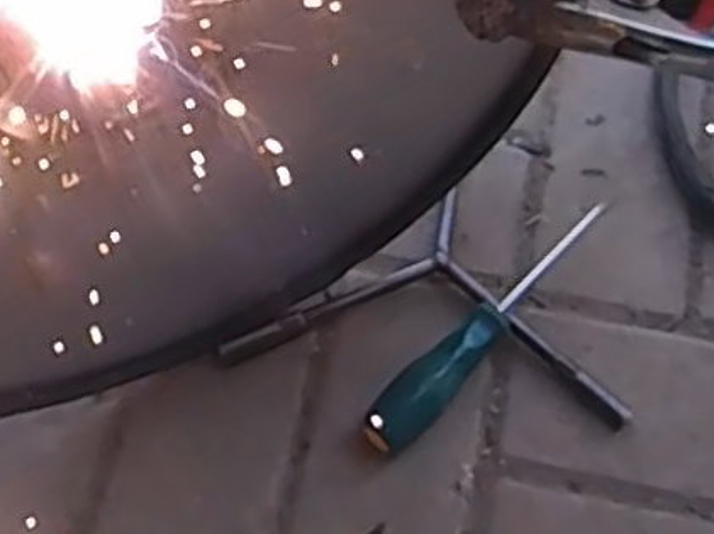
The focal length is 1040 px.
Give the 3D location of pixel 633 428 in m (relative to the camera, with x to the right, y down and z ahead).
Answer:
(0.147, 0.086, 0.561)

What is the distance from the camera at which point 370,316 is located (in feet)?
1.921

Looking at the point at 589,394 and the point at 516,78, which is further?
the point at 589,394

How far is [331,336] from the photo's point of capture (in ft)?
1.912

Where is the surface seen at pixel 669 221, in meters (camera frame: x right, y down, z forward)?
(0.182, -0.027, 0.608)

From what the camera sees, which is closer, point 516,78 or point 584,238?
point 516,78

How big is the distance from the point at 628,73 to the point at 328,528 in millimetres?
331

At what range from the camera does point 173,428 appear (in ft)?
1.857

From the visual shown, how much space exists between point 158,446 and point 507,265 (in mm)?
221

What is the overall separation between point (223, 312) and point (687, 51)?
0.899ft

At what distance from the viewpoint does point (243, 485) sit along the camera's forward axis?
21.83 inches

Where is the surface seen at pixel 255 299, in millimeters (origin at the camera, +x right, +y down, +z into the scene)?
(-56, 18, 574)

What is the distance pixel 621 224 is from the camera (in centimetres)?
61.0

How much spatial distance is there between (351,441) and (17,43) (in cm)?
28.2

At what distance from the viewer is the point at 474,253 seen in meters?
0.607

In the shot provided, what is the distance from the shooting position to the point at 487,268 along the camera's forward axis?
1.977 feet

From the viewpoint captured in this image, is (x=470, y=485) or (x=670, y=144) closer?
(x=470, y=485)

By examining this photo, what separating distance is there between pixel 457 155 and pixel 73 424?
250mm

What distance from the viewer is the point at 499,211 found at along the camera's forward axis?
0.616m

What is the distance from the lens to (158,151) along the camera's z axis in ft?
1.561

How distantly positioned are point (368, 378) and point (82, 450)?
0.518 feet
